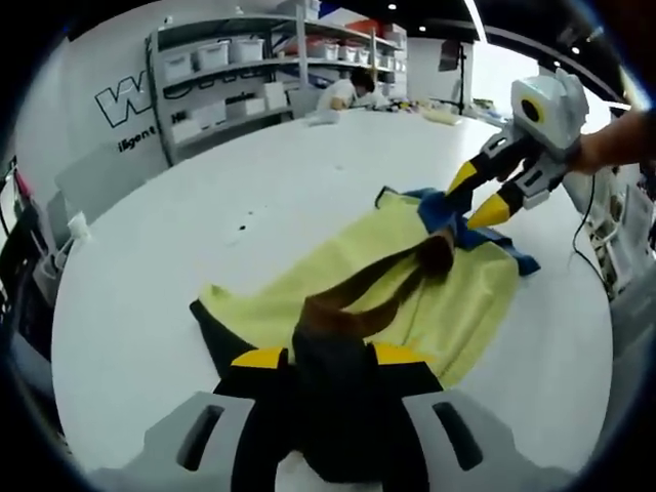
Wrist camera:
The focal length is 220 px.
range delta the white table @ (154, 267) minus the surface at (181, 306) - 4.4 centimetres
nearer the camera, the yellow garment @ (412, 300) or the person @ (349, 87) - the yellow garment
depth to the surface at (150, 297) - 19.1 centimetres
